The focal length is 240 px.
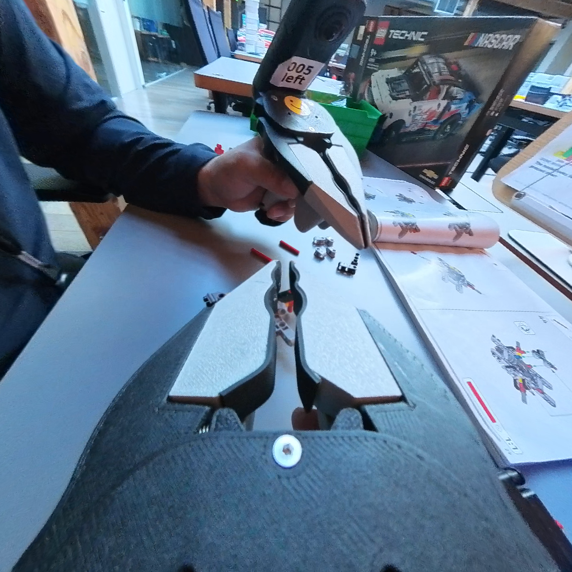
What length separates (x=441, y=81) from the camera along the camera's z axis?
0.490m

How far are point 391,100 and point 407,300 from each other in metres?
0.606

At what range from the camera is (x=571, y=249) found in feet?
1.344

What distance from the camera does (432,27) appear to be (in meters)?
0.486

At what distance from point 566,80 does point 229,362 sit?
20.554 ft

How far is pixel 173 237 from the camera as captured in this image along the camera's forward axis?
11.36 inches

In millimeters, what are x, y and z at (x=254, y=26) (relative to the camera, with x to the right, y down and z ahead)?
(-413, -3451, 3186)

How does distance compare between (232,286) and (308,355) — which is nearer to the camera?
(308,355)

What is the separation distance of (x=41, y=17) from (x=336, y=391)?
113.3 centimetres

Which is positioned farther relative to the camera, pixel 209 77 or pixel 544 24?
pixel 209 77

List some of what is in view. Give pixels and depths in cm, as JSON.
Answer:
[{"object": "green bin", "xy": [356, 120], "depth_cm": 54.6}, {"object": "booklet", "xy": [464, 325], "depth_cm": 24.8}, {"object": "dark set box", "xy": [433, 93], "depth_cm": 50.8}]

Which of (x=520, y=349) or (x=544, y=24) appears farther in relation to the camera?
(x=544, y=24)

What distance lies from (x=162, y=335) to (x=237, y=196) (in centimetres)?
16.4

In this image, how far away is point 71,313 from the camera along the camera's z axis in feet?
0.650

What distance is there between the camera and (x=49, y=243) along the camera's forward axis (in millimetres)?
262

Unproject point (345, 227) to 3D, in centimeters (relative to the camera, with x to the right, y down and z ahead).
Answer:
(4.7, -4.6, 18.9)

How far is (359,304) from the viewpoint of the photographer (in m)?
0.255

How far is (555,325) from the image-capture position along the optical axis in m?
0.268
